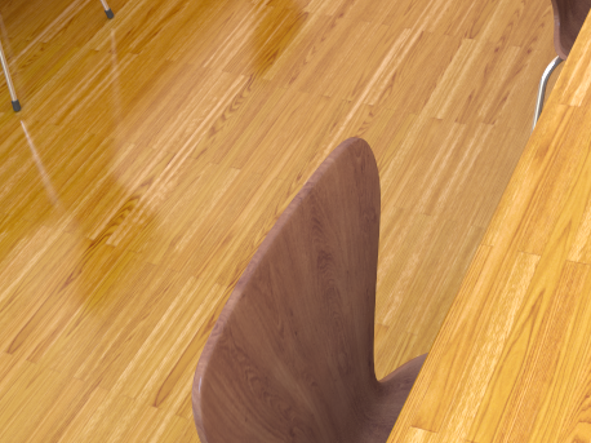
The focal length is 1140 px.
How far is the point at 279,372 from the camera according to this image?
3.55ft

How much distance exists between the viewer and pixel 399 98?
242 cm

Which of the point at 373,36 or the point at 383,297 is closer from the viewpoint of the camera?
the point at 383,297

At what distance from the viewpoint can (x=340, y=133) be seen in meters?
2.35

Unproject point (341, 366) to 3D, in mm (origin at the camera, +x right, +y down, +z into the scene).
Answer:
(48, 151, 1193)

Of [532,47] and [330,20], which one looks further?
[330,20]

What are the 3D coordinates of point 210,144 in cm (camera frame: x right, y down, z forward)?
(-18, -16, 238)

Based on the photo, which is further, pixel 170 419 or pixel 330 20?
pixel 330 20

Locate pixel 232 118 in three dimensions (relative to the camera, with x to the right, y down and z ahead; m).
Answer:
(-0.13, -0.22, 2.45)

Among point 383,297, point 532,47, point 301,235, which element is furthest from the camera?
point 532,47

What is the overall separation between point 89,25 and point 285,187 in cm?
88

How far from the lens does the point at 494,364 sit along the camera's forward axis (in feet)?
3.37

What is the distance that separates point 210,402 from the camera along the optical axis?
95cm

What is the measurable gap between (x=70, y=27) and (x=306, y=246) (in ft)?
6.20

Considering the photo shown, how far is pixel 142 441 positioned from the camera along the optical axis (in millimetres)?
1797

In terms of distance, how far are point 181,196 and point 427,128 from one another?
52cm

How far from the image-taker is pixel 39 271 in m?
2.14

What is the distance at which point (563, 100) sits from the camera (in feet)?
4.32

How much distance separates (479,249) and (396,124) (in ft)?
4.04

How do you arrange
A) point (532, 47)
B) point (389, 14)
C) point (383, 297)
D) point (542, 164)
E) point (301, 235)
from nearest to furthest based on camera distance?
point (301, 235) < point (542, 164) < point (383, 297) < point (532, 47) < point (389, 14)

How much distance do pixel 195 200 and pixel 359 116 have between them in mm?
401

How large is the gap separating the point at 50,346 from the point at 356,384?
2.98 feet

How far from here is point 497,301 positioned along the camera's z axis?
1086 mm
